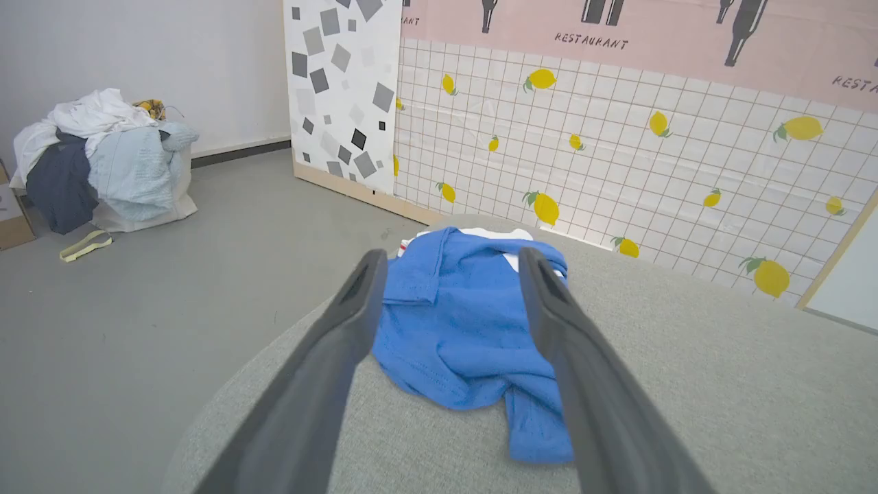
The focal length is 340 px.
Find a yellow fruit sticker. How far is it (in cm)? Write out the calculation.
Location: (544, 204)
Edges: (524, 196), (558, 216)
Apparent size = √((558 - 524)² + (216 - 196)²) = 39 px
Actual size ≈ 10.8 cm
Depth = focal length · actual size / apparent size = 340 · 10.8 / 39 = 94.2 cm
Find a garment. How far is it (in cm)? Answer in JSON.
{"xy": [455, 352], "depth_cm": 26.0}
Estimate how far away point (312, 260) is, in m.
1.002
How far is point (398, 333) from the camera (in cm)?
28.0
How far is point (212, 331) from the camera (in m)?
0.748
